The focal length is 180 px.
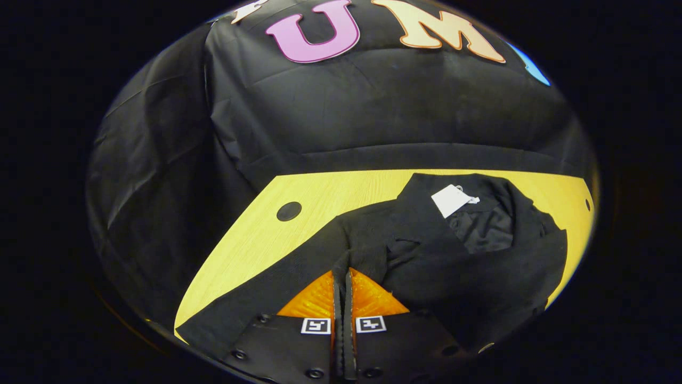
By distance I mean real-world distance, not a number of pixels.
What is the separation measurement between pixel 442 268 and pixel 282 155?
62.7 centimetres

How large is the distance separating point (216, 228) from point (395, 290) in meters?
0.719

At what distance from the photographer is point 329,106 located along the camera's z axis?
446 mm

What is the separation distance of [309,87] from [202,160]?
0.502 m

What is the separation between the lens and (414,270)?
167mm

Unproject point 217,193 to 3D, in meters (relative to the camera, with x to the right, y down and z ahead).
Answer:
(-0.501, -0.072, 0.612)

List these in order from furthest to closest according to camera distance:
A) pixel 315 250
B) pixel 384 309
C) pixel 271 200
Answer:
pixel 271 200
pixel 315 250
pixel 384 309

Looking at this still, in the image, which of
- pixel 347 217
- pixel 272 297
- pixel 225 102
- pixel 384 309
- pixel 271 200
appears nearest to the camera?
pixel 384 309

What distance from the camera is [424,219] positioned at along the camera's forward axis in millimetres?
214

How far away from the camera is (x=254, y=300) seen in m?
0.171

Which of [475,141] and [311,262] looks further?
[475,141]

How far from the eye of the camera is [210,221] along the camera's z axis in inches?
22.64

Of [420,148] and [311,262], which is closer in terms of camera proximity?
[311,262]

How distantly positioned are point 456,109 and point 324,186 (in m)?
0.450

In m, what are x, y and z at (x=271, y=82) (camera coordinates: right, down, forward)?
(-0.216, -0.470, 0.405)

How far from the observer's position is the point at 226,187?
64.1cm

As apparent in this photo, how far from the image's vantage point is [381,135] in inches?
18.63

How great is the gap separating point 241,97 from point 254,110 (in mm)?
96

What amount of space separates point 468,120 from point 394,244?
1.577 feet

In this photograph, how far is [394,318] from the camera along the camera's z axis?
0.217 ft

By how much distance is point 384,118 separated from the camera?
431 mm

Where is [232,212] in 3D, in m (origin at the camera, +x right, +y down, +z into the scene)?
(-0.466, 0.018, 0.681)

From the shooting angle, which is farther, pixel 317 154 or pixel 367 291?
pixel 317 154
